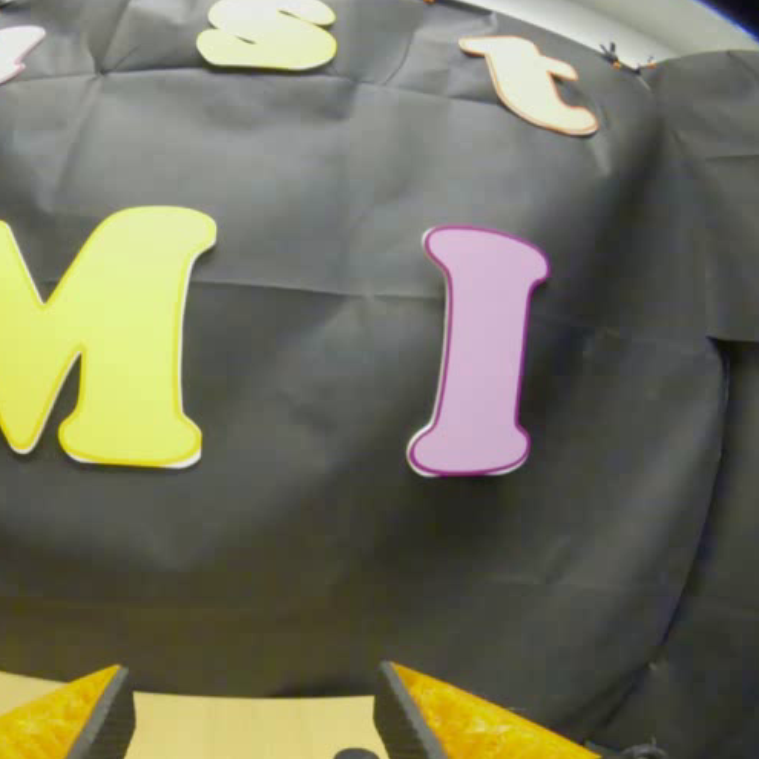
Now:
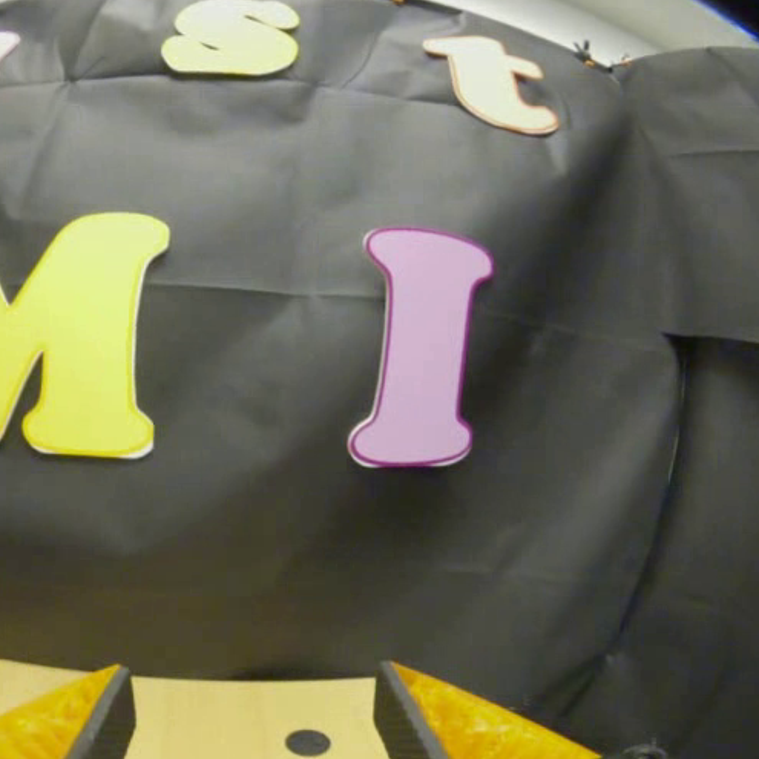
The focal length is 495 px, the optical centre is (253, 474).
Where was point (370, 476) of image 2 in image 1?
[427, 485]
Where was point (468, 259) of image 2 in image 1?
[525, 260]
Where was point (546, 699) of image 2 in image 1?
[588, 710]
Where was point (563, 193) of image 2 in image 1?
[609, 194]
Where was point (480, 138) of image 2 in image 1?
[525, 138]
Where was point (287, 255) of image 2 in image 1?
[340, 253]
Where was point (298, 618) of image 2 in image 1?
[348, 633]
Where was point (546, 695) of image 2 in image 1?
[589, 706]
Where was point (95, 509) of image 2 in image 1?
[137, 521]
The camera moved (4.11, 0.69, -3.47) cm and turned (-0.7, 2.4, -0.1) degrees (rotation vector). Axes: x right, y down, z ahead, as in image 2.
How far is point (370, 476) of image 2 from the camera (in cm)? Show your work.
In image 1: (427, 485)
Lens distortion: too large to triangulate
Estimated depth ~ 66.0 cm
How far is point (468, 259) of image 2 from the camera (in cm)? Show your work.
In image 1: (525, 260)
Lens distortion: too large to triangulate
Estimated depth ~ 59.0 cm
